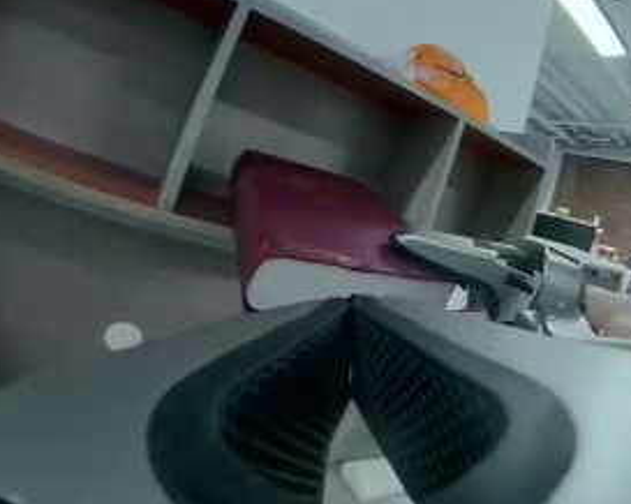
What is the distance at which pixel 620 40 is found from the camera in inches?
56.00

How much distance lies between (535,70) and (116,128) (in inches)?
32.90

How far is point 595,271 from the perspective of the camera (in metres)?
0.229

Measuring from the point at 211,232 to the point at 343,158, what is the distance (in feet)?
0.833

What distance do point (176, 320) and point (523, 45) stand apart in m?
0.848

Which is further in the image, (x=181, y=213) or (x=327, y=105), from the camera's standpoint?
(x=327, y=105)

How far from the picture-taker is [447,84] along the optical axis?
42.9 cm

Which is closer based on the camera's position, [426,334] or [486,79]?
[426,334]

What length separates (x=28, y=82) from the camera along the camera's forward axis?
0.310 metres

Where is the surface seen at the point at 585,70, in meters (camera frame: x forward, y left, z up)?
(2.478, -2.663, 1.563)

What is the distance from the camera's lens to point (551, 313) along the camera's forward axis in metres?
0.200

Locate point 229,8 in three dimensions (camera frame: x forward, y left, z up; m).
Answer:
(0.280, 0.092, 0.230)

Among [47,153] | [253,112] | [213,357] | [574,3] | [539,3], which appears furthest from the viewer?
[574,3]

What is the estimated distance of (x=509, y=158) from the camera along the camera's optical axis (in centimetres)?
55.4

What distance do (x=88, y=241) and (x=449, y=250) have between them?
414mm

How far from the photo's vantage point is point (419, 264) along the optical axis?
0.862 ft

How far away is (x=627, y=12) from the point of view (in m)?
1.534
